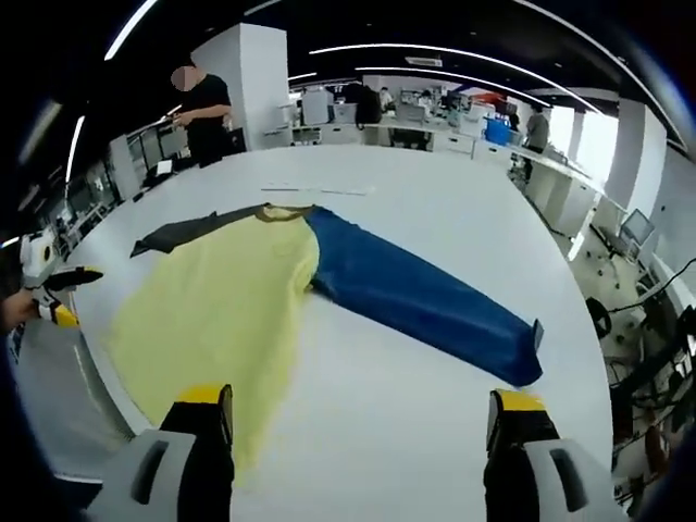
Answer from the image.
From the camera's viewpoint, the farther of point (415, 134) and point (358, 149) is point (415, 134).
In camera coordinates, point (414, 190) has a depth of 19.3 inches.
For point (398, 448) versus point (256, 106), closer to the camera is point (398, 448).
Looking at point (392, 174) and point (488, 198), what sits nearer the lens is point (488, 198).
